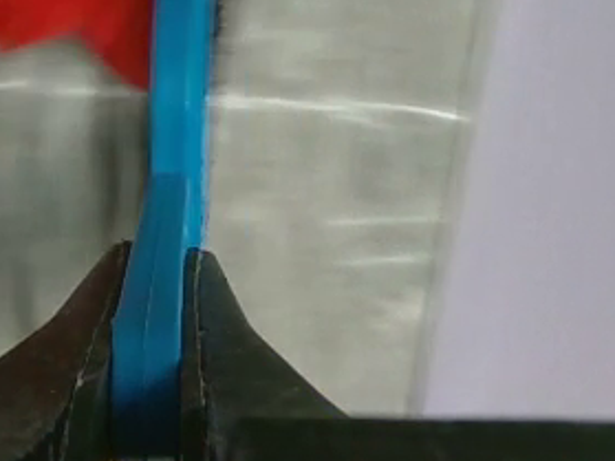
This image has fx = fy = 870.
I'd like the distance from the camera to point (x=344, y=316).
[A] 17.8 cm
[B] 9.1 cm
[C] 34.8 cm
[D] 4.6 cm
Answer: [C]
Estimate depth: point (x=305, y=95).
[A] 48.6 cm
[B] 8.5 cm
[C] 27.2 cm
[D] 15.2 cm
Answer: [C]
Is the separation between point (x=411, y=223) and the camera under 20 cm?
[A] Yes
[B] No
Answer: [B]
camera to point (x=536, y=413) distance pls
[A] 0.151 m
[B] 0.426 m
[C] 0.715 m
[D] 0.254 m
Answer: [B]
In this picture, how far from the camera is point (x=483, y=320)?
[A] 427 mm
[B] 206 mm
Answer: [A]
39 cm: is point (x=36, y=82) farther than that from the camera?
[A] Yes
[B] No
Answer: [B]
